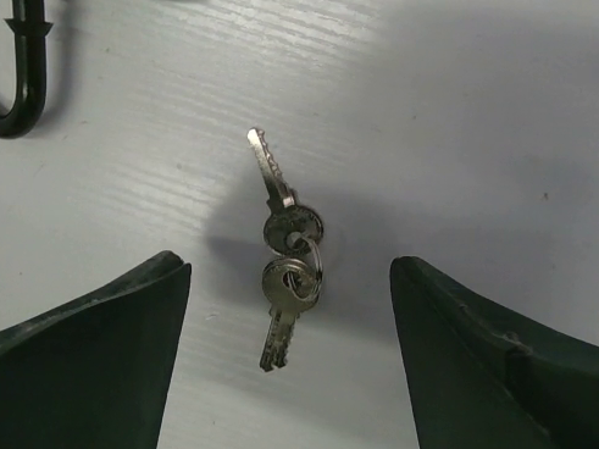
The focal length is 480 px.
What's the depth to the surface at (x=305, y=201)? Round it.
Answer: 16 cm
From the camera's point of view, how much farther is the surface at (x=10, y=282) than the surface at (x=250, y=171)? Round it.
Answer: 3 cm
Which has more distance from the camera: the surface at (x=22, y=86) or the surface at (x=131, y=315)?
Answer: The surface at (x=22, y=86)
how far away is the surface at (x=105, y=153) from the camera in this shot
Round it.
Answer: 16 cm
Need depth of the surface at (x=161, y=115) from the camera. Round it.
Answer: 16 cm
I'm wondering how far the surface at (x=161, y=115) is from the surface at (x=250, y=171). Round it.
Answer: 3 cm
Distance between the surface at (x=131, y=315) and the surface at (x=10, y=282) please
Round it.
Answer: 12 cm
